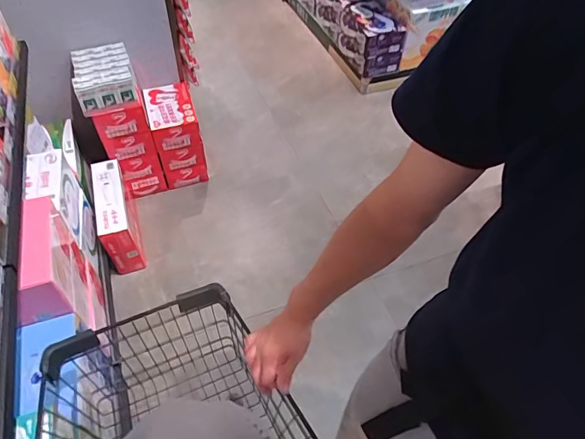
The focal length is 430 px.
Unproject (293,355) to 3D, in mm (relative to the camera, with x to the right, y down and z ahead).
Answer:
(1, 192, 604)

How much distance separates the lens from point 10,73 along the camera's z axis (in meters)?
1.12

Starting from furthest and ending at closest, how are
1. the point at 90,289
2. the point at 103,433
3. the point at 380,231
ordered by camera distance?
1. the point at 90,289
2. the point at 103,433
3. the point at 380,231

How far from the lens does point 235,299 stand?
1.54 metres

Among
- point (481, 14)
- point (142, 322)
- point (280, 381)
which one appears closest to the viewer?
point (481, 14)

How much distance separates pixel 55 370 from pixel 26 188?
727mm

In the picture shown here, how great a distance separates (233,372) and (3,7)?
171.1 centimetres

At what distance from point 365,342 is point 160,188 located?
3.552 ft

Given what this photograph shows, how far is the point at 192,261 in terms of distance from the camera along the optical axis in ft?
5.33

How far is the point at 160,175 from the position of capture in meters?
1.82

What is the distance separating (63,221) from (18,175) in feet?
0.73

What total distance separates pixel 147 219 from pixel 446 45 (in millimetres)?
1660

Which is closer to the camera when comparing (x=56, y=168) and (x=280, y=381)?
(x=280, y=381)

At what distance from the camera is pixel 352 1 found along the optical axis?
231.8cm

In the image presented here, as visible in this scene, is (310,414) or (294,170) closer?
(310,414)

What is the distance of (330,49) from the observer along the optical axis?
253.3 cm

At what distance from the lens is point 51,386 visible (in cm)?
65.0

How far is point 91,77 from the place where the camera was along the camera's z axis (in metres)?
1.47

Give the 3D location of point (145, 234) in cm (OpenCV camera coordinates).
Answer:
(-60.6, 6.2, 171.5)

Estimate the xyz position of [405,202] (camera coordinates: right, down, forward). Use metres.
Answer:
(0.114, -0.017, 0.445)

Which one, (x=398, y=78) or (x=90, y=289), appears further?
(x=398, y=78)

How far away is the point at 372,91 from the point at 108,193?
1516 mm

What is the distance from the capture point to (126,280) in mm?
1536
